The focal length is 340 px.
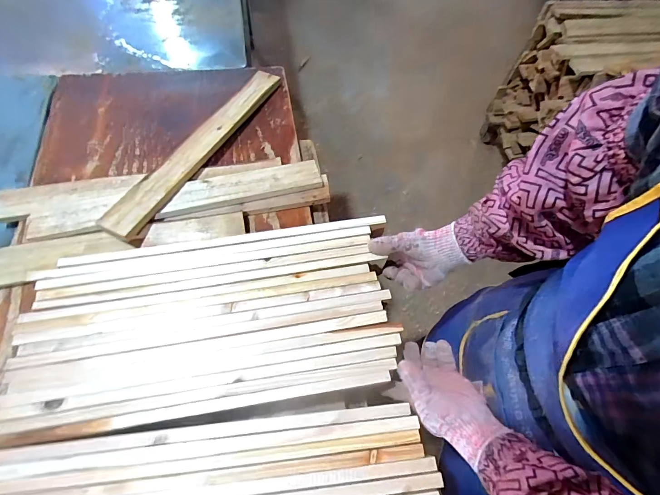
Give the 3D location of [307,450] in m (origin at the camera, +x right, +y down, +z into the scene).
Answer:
(-0.027, 0.247, 0.416)

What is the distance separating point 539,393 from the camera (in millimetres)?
345

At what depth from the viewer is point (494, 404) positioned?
43.7 cm

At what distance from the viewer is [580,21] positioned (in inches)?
44.49

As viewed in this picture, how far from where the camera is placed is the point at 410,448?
1.384 feet

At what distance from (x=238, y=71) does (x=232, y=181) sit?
0.364 m

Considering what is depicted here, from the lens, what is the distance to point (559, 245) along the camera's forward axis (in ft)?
1.300

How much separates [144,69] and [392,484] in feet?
3.100

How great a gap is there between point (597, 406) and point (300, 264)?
381mm

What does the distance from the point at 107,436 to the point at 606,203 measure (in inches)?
23.41

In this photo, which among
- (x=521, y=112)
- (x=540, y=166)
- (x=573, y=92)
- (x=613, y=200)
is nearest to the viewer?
(x=613, y=200)

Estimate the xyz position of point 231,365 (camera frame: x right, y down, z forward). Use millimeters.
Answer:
(-131, 157, 453)

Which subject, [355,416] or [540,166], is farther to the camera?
[355,416]

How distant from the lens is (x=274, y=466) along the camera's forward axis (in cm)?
40.6

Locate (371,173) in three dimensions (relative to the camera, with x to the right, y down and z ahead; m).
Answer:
(0.220, -0.391, 1.804)

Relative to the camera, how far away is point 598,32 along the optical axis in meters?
1.119

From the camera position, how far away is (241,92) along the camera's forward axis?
0.750 m

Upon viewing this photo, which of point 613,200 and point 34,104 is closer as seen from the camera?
point 613,200

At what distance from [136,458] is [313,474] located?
209 mm

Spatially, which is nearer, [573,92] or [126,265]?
[126,265]

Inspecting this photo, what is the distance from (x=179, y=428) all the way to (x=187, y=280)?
0.193 m

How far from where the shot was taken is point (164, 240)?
22.36 inches

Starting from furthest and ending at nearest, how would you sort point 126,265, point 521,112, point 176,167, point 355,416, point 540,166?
point 521,112
point 176,167
point 126,265
point 355,416
point 540,166
